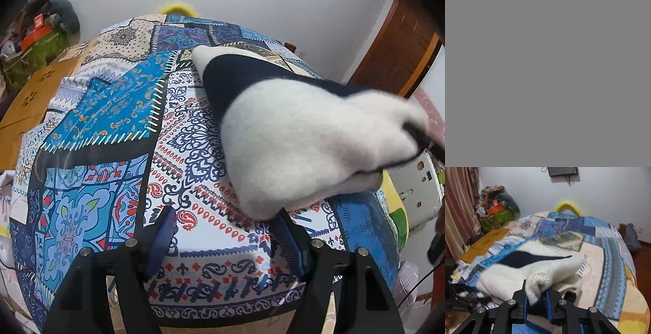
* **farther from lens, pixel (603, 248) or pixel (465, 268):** pixel (465, 268)
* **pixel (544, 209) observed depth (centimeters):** 154.0
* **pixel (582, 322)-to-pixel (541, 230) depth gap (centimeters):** 59.7
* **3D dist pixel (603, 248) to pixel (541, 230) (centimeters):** 42.0
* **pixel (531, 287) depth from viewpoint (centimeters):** 9.4
